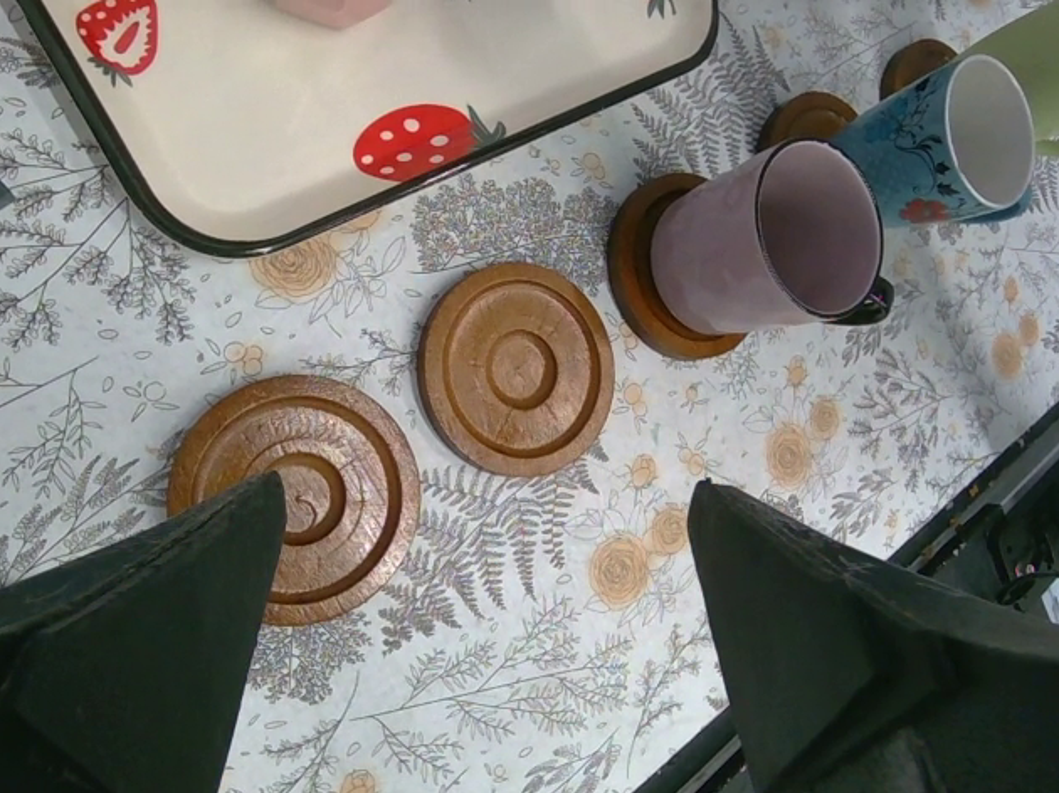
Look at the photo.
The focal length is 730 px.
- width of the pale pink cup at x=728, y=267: 8.2 centimetres
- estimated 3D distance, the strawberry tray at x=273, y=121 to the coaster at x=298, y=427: 13.9 centimetres
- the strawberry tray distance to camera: 32.6 centimetres
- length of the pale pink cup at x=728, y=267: 11.5 centimetres
